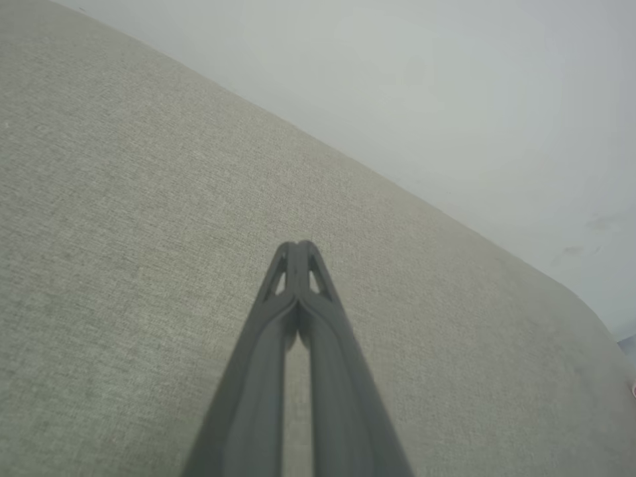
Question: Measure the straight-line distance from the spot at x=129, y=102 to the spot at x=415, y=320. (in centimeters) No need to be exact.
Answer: 32 centimetres.

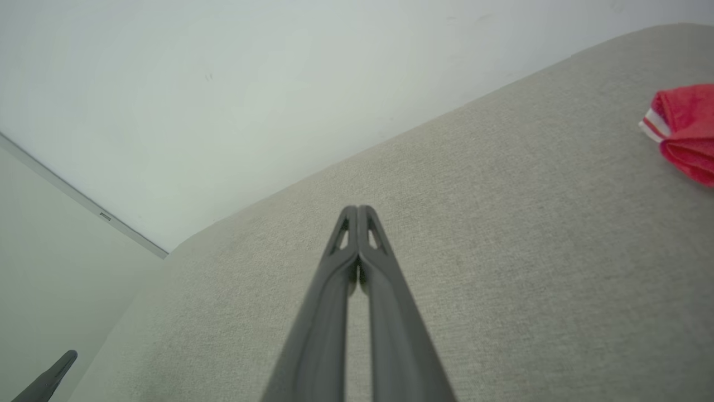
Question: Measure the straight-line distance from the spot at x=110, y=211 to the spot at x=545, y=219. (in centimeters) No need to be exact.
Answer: 129 centimetres.

